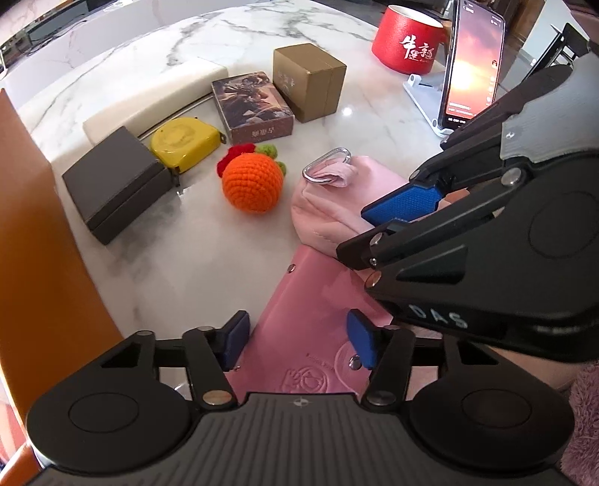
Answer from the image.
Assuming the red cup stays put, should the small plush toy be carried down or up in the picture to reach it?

Up.

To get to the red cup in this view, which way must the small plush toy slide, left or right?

Right.

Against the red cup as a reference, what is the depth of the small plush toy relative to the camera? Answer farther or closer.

Closer.

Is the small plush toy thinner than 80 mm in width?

Yes.

